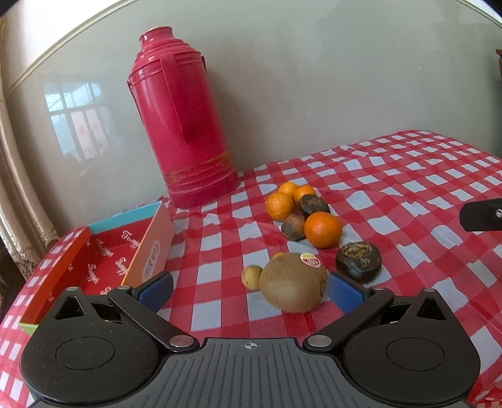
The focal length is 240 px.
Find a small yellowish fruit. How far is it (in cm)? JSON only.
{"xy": [252, 277], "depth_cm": 20.7}
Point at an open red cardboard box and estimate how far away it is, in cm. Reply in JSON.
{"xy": [104, 260], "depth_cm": 33.6}
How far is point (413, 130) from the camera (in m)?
0.529
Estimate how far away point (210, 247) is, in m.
0.305
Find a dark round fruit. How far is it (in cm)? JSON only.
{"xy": [358, 261], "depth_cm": 18.4}
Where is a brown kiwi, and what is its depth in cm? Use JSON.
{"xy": [293, 284], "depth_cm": 16.9}
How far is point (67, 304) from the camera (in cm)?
6.9
